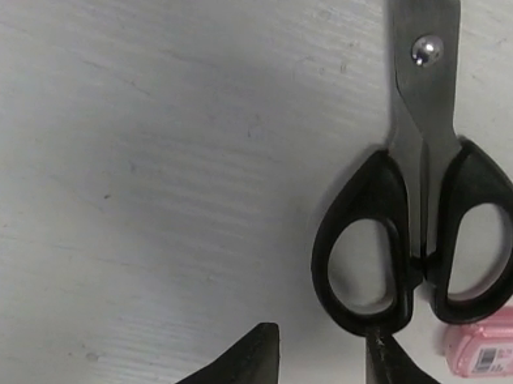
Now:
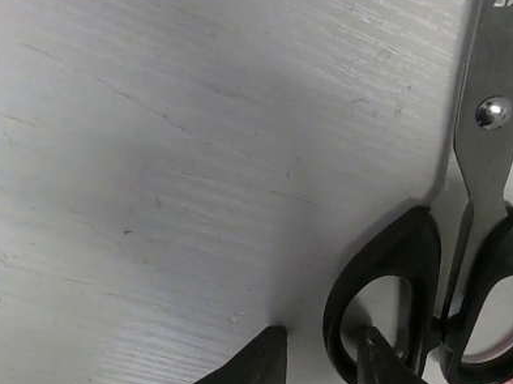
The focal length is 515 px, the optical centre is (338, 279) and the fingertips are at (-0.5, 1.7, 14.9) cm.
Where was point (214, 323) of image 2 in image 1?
[197, 283]
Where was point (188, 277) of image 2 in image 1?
[168, 238]
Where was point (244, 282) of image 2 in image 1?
[221, 241]
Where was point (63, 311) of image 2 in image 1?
[53, 278]
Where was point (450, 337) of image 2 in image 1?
[432, 273]
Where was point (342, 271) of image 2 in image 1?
[320, 224]
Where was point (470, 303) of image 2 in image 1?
[444, 237]
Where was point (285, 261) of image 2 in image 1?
[259, 218]
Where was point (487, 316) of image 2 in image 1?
[465, 249]
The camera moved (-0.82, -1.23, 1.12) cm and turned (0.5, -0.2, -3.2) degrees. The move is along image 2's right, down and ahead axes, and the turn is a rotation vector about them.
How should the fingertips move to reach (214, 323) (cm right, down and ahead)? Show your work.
Match in image 1: (197, 283)
Lens distortion: small
Without the rotation = (197, 283) rotated by (-0.5, 0.2, 3.2) degrees = (199, 280)
Shift in y = 280 − 323 = -43 px
Pixels from centre = 280 − 279 = 1 px
Depth = (focal length × move down − pixels from centre × move ahead) ÷ shift = (515 × (-1.23) − 1 × 1.12) ÷ (-43) = (-633.45 − 1.12) ÷ (-43) = -634.57 ÷ (-43) = 14.8 cm
Right of the camera = (x − centre x) × depth ÷ focal length = (214 − 338) × 14.8 ÷ 515 = -3.6 cm
Down from the camera = (y − centre y) × depth ÷ focal length = (323 − 279) × 14.8 ÷ 515 = 1.3 cm
Offset = (right, down, depth) − fingertips = (-3.6, 1.3, 14.8) − (-0.5, 1.7, 14.9) = (-3.1, -0.4, -0.1) cm
Is that point where the fingertips would close? maybe
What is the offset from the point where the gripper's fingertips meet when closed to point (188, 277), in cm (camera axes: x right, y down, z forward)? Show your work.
Match in image 1: (168, 238)
Lens distortion: small
Without the rotation = (168, 238) rotated by (-0.5, 0.2, 3.2) degrees = (173, 233)
Shift in y = 233 − 277 = -44 px
Pixels from centre = 233 − 279 = -46 px
Depth = (focal length × move down − pixels from centre × move ahead) ÷ shift = (515 × (-1.23) − (-46) × 1.12) ÷ (-44) = (-633.45 − (-51.52)) ÷ (-44) = -581.93 ÷ (-44) = 13.2 cm
Right of the camera = (x − centre x) × depth ÷ focal length = (188 − 338) × 13.2 ÷ 515 = -3.8 cm
Down from the camera = (y − centre y) × depth ÷ focal length = (277 − 279) × 13.2 ÷ 515 = -0.1 cm
Offset = (right, down, depth) − fingertips = (-3.8, -0.1, 13.2) − (-0.5, 1.7, 14.9) = (-3.3, -1.8, -1.7) cm
Is that point where the fingertips would close? no
